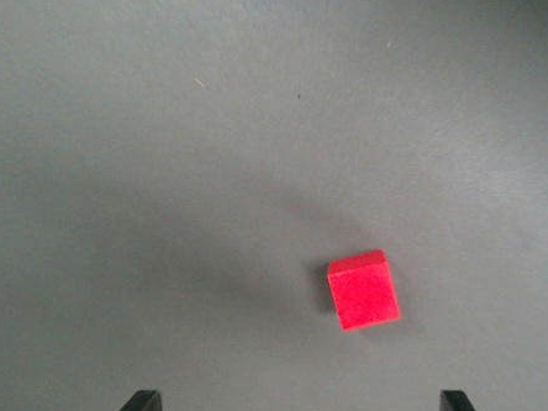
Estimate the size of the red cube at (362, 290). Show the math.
Actual size ≈ 4.4 cm
Edges: (354, 255), (371, 325)
Size in pixels = √((371 - 354)² + (325 - 255)²) = 72 px
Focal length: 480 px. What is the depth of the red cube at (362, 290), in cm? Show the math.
Depth = focal length × actual size / size in pixels = 480 × 4.4 / 72 = 29.3 cm
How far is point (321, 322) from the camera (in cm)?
31.7
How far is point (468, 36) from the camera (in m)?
0.289
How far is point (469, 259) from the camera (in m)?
0.308
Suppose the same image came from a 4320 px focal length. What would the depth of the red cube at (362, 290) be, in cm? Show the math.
Depth = focal length × actual size / size in pixels = 4320 × 4.4 / 72 = 264.0 cm
